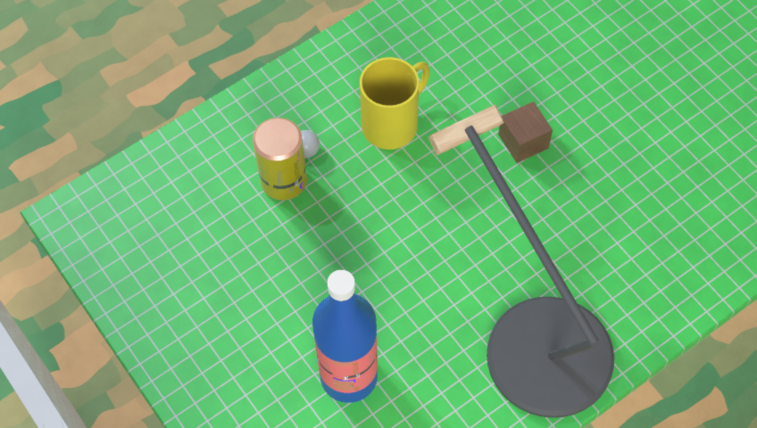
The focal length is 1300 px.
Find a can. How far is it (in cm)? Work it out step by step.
Position in the image: (280, 158)
Endpoints: (256, 162), (304, 155)
Apparent span = sqrt((304 - 256)^2 + (162 - 155)^2) = 49 px
Actual span ≈ 6.4 cm
Distance = focal length * actual span / apparent span = 1300 * 6.4 / 49 = 169.8 cm
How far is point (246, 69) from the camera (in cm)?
274.7
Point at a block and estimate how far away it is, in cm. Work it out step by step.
Position in the image: (525, 132)
Endpoints: (514, 110), (536, 153)
Apparent span = sqrt((536 - 514)^2 + (153 - 110)^2) = 48 px
Actual span ≈ 6.9 cm
Distance = focal length * actual span / apparent span = 1300 * 6.9 / 48 = 186.9 cm
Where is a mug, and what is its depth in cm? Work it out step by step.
Position in the image: (390, 90)
Endpoints: (384, 148), (397, 58)
Apparent span = sqrt((397 - 384)^2 + (148 - 58)^2) = 91 px
Actual span ≈ 13.2 cm
Distance = focal length * actual span / apparent span = 1300 * 13.2 / 91 = 188.6 cm
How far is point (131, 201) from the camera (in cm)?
181.9
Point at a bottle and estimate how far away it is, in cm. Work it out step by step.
Position in the image: (345, 341)
Endpoints: (315, 337), (376, 335)
Apparent span = sqrt((376 - 315)^2 + (337 - 335)^2) = 61 px
Actual span ≈ 7.2 cm
Distance = focal length * actual span / apparent span = 1300 * 7.2 / 61 = 153.4 cm
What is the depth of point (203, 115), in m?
1.882
